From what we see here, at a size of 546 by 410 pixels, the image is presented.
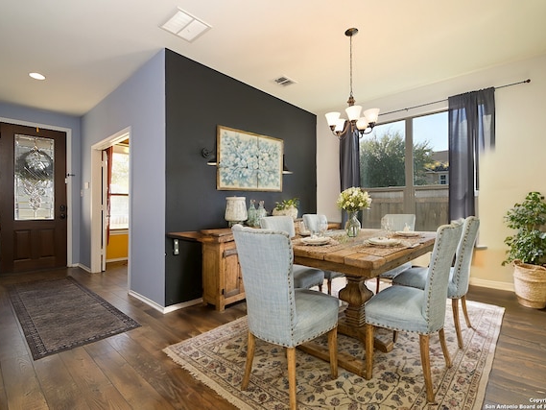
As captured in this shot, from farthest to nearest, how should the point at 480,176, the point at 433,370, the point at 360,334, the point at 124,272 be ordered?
1. the point at 124,272
2. the point at 480,176
3. the point at 360,334
4. the point at 433,370

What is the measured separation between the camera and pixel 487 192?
370cm

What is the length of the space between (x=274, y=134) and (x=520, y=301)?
3.67 m

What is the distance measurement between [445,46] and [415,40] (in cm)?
43

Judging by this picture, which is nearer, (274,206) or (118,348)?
(118,348)

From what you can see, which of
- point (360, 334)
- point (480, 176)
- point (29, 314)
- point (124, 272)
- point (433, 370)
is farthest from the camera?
point (124, 272)

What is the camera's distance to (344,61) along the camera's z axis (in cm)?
338

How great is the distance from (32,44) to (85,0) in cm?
113

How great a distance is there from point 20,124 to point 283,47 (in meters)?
4.62

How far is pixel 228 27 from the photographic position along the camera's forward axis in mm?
2637

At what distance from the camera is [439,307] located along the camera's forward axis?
1743 millimetres

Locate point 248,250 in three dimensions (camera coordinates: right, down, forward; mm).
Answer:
(-141, 252, 1560)

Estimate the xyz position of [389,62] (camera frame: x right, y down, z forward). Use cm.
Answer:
(140, -172, 344)

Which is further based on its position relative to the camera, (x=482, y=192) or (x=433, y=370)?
(x=482, y=192)

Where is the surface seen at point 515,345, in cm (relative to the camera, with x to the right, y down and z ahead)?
(190, 110, 225)

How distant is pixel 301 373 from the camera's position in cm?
188

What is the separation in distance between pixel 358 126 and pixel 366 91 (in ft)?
6.13

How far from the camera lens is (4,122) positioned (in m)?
4.41

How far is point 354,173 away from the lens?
4.72 m

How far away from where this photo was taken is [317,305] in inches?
68.6

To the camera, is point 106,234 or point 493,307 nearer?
point 493,307

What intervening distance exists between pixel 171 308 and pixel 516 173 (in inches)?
172

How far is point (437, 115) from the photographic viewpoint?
13.7ft
